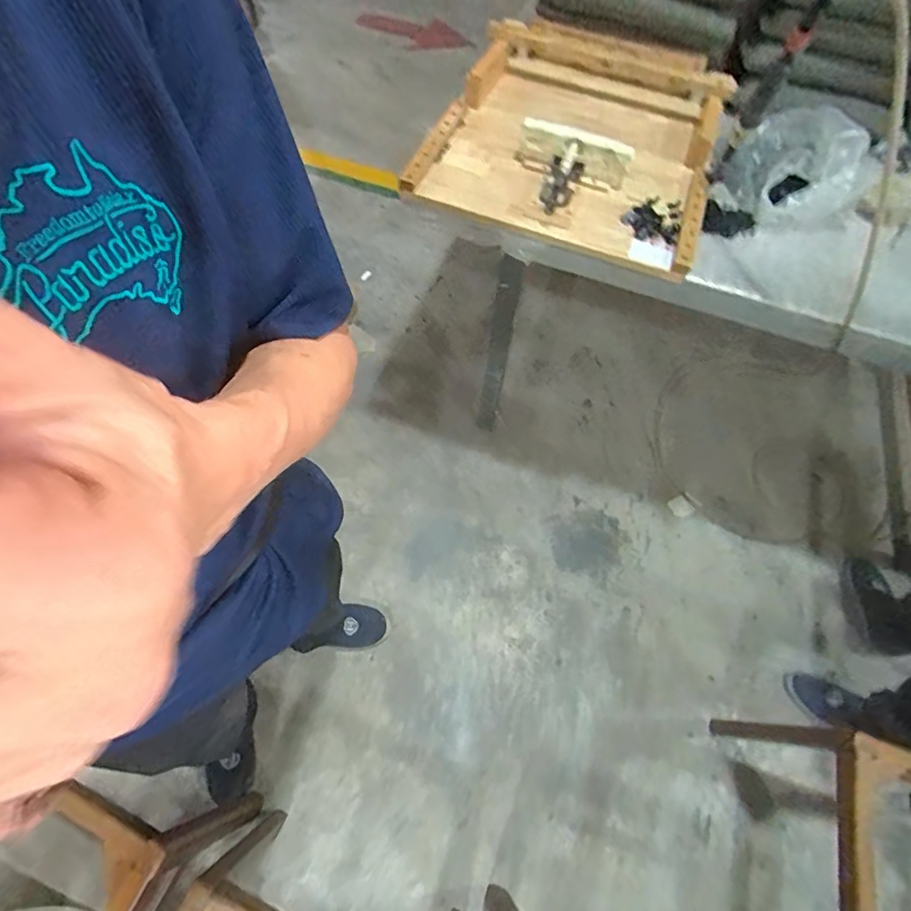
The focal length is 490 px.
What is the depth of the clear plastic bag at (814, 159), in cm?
97.6
